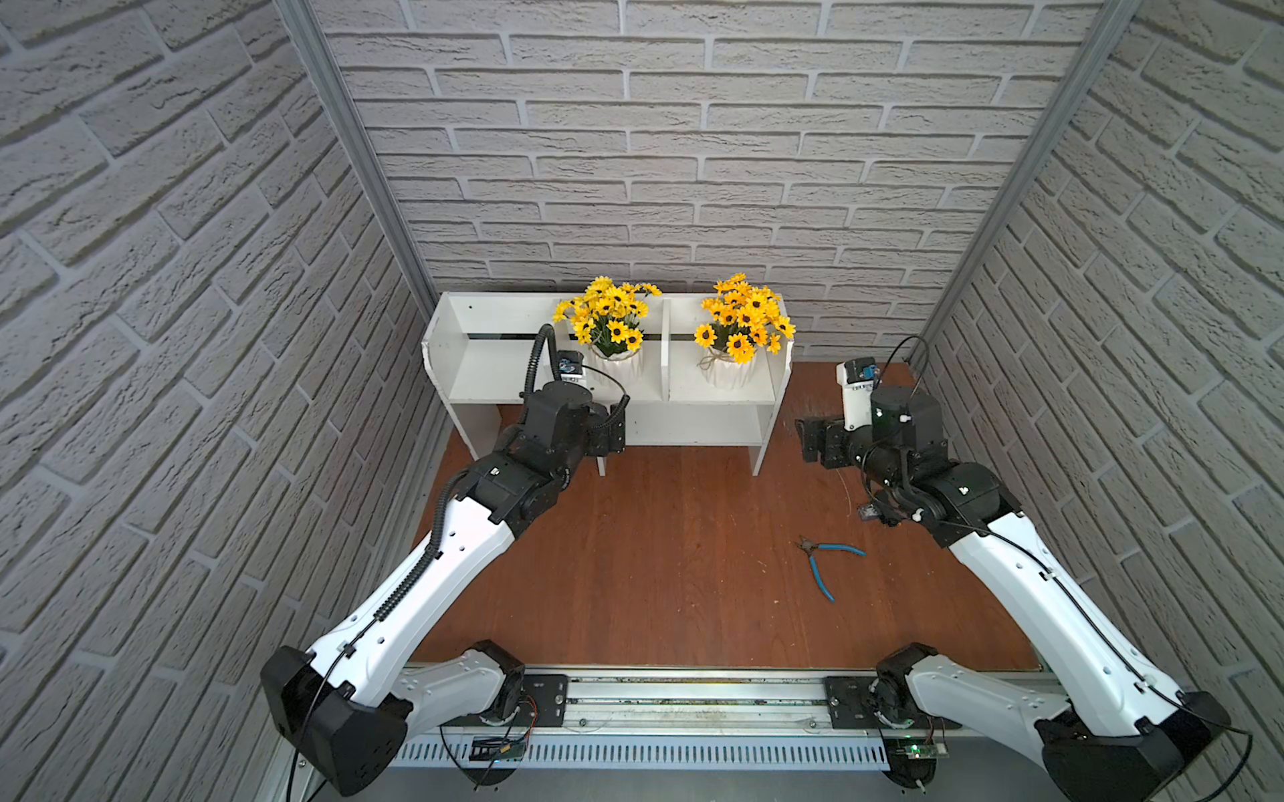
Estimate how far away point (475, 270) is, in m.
1.097
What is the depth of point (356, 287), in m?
0.880
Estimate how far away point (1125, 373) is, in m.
0.699
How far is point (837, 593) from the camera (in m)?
0.871
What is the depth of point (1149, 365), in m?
0.665
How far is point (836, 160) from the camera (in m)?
0.896
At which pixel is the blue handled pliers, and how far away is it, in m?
(810, 549), 0.917 m
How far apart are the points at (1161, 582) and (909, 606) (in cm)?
33.2
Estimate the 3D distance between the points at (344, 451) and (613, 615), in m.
0.550
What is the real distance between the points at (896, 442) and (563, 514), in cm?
65.4
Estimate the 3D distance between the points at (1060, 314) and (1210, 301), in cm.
23.1
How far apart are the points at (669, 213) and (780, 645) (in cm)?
83.6
